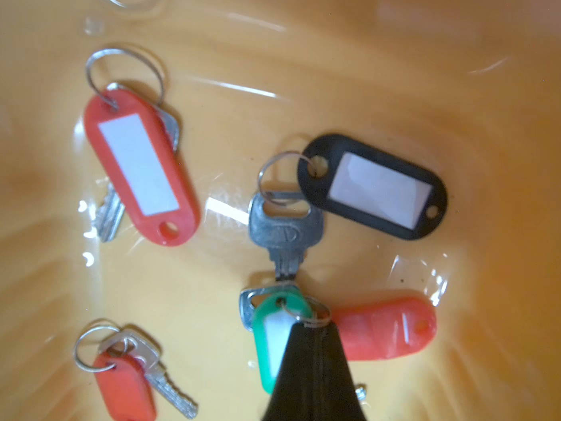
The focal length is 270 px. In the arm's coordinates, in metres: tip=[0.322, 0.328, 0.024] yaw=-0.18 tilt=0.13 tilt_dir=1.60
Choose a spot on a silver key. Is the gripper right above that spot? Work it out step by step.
Silver key: at (144, 351)
Going straight down, the gripper lands at: (321, 320)
Offset right in the picture ≈ -0.075 m
Offset up in the picture ≈ -0.022 m
Picture right, in the arm's axes = (cos(yaw), sin(yaw)) = (cos(-0.18), sin(-0.18)) = (0.984, -0.179)
Picture up, in the arm's axes = (-sin(yaw), cos(yaw)) = (0.179, 0.984)
Move = offset right · picture right + offset up · picture up = -0.075 · (0.984, -0.179) + (-0.022) · (0.179, 0.984) = (-0.078, -0.008) m
New position = tip + move = (0.322, 0.328) + (-0.078, -0.008) = (0.244, 0.320) m
Length of the move = √((-0.078)² + (-0.008)²) = 0.078 m
Lined up (within 0.02 m)? 0.078 ≥ 0.02, so no
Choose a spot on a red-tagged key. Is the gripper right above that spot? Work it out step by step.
Red-tagged key: at (128, 139)
Going straight down, the gripper lands at: (321, 320)
Offset right in the picture ≈ -0.058 m
Offset up in the picture ≈ 0.064 m
Picture right, in the arm's axes = (cos(yaw), sin(yaw)) = (cos(-0.18), sin(-0.18)) = (0.984, -0.179)
Picture up, in the arm's axes = (-sin(yaw), cos(yaw)) = (0.179, 0.984)
Move = offset right · picture right + offset up · picture up = -0.058 · (0.984, -0.179) + 0.064 · (0.179, 0.984) = (-0.046, 0.073) m
New position = tip + move = (0.322, 0.328) + (-0.046, 0.073) = (0.276, 0.401) m
Length of the move = √((-0.046)² + 0.073²) = 0.086 m
Lined up (within 0.02 m)? 0.086 ≥ 0.02, so no
